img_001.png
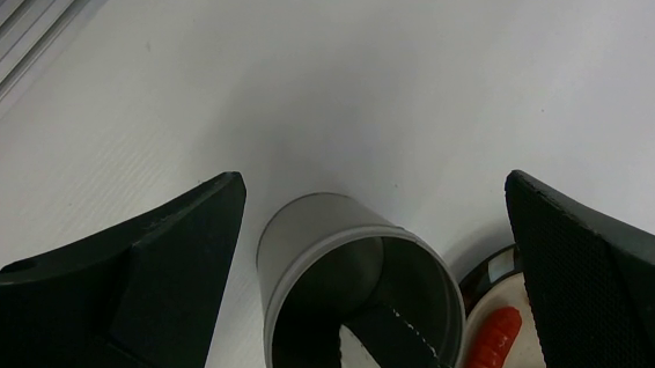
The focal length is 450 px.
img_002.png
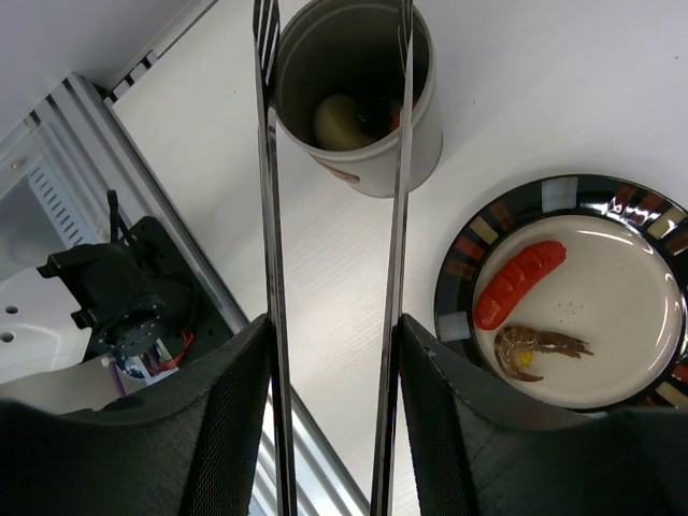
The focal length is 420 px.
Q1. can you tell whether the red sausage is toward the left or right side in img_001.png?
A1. right

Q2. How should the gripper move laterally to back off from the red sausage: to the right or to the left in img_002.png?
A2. left

